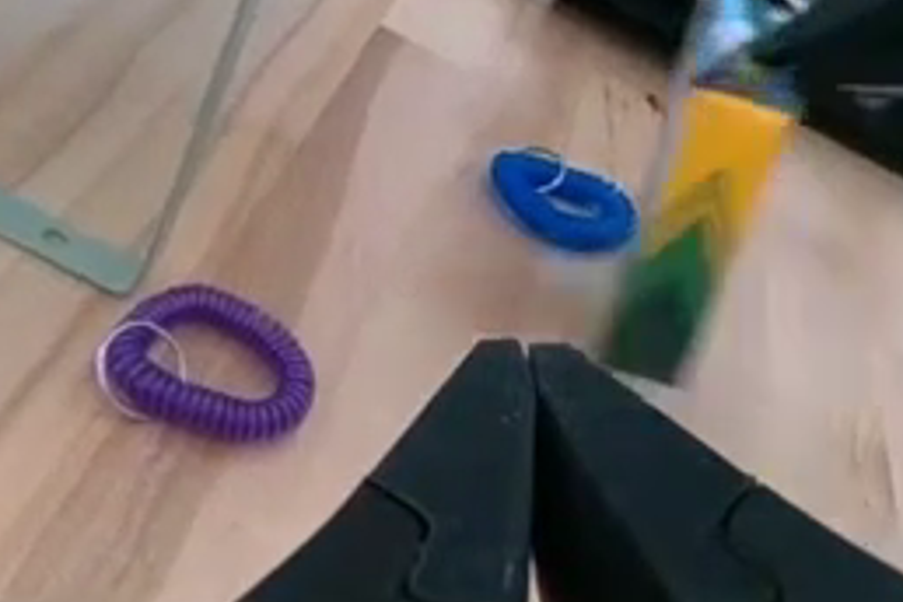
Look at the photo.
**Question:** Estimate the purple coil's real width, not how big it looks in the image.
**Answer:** Around 53 millimeters.

